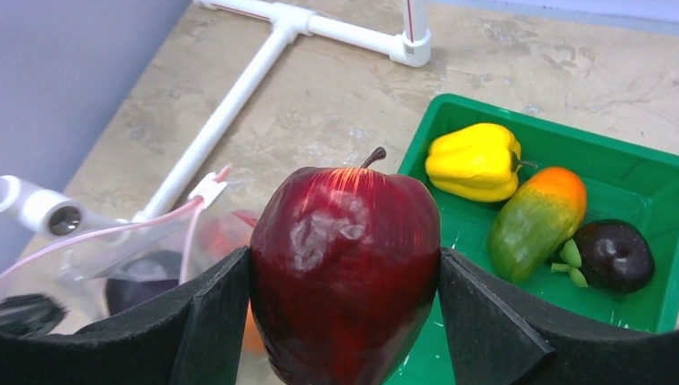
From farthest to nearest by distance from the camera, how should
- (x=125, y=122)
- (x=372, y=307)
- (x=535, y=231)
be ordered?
1. (x=125, y=122)
2. (x=535, y=231)
3. (x=372, y=307)

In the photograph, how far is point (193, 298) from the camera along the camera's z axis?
0.094m

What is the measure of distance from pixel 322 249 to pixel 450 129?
337mm

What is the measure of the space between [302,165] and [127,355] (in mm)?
417

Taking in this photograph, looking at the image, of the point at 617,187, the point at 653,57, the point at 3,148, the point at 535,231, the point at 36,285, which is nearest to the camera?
the point at 36,285

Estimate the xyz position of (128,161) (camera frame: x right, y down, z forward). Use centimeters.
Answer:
(-29.1, -4.2, 54.1)

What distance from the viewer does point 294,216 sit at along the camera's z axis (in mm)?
127

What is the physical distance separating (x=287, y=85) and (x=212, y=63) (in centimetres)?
13.5

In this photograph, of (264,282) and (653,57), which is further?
(653,57)

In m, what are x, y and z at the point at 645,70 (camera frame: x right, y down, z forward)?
(0.349, -0.139, 0.426)

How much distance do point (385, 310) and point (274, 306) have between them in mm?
37

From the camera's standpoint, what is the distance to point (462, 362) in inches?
4.57

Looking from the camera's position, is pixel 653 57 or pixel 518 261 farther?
pixel 653 57

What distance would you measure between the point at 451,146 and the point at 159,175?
37.7cm

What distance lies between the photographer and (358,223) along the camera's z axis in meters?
0.120

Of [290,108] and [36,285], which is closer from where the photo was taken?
[36,285]

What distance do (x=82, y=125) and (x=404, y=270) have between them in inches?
23.85

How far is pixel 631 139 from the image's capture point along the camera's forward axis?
0.400 metres

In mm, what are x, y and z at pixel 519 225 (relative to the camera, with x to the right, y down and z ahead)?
(162, 29, 342)

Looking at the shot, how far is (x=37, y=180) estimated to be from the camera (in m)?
0.531

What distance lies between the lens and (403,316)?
124 mm

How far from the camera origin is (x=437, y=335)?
367 millimetres

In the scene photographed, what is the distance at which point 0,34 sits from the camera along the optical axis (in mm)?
460
